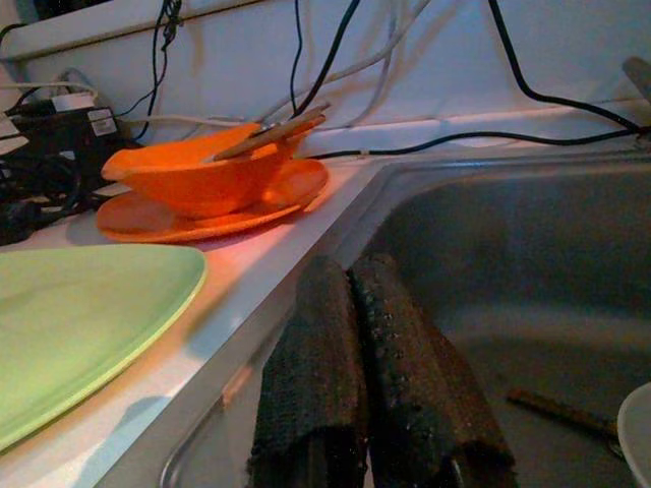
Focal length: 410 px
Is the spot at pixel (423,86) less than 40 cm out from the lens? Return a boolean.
False

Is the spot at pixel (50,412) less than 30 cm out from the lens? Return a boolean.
True

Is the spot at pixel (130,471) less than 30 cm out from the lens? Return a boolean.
True

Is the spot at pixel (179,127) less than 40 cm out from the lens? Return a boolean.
False

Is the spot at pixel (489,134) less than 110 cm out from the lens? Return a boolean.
True

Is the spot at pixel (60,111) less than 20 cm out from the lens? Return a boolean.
False

